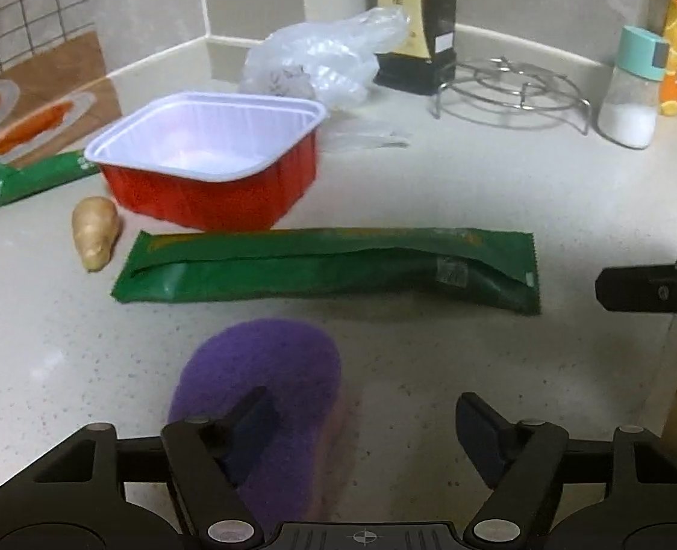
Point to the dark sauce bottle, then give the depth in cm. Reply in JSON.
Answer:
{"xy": [415, 4], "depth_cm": 38.2}

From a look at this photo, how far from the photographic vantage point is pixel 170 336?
234 mm

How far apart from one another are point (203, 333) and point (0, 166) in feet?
1.10

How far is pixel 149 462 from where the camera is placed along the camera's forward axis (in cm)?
8.5

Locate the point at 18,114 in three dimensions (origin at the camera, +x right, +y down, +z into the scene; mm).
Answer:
(-359, -182, 385)

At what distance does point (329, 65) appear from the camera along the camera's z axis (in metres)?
0.31

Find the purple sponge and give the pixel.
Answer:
(265, 376)

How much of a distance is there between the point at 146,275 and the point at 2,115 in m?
0.34

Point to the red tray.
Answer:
(208,166)

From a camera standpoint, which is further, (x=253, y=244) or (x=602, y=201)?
(x=602, y=201)

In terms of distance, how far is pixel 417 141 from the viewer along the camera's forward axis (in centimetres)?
37.0

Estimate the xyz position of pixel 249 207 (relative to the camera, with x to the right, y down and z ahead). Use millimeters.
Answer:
(-55, -42, 271)

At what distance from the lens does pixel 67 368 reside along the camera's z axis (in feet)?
0.72

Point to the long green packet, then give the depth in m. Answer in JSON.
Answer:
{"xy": [324, 270], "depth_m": 0.238}

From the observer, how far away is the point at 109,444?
8.2 centimetres

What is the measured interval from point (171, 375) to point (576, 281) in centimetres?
23.3

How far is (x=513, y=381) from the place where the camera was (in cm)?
19.9

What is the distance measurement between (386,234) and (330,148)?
156mm

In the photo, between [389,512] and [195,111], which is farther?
[195,111]

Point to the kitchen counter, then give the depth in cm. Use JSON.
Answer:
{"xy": [512, 184], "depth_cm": 31.9}

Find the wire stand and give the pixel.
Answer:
(512, 88)

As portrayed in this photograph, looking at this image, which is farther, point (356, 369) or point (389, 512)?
point (356, 369)

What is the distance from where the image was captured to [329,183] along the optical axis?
0.33 meters
